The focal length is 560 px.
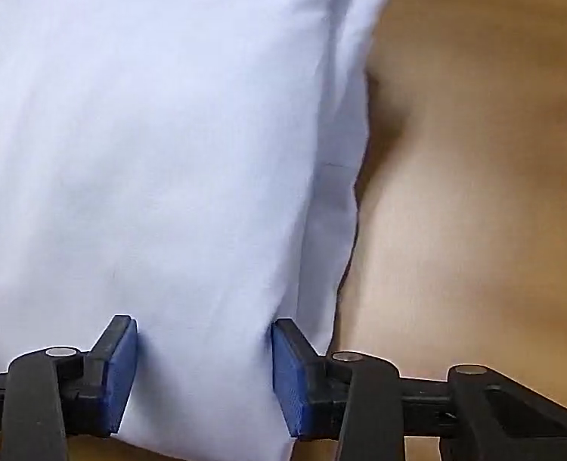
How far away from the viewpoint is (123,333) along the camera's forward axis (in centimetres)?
11.4

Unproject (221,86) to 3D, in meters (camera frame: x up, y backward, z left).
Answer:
(0.036, -0.137, 0.015)

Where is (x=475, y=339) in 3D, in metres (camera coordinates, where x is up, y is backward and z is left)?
(-0.035, -0.173, -0.062)

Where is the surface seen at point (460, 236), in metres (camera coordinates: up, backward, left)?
(-0.003, -0.189, -0.061)

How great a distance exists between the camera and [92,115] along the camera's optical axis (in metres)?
0.143

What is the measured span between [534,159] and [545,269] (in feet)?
0.140

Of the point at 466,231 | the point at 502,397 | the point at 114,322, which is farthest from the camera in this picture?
the point at 466,231

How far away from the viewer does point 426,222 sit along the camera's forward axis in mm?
195

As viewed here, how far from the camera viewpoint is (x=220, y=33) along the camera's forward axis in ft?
0.467

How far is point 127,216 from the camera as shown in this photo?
0.136 meters

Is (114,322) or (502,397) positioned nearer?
(502,397)

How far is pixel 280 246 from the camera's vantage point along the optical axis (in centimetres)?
12.9

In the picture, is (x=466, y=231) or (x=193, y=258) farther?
(x=466, y=231)

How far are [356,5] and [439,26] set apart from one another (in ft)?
0.292

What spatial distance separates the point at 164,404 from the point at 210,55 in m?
0.088

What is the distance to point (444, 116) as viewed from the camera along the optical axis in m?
0.211

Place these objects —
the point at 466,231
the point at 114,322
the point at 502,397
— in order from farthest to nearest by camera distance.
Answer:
the point at 466,231
the point at 114,322
the point at 502,397

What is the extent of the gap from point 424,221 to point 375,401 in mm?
122

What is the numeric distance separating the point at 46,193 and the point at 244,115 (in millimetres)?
57

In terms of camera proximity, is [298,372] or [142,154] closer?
[298,372]

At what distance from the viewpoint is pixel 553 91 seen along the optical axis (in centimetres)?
20.2

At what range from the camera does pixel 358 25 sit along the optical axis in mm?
154

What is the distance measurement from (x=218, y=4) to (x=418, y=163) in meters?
0.096
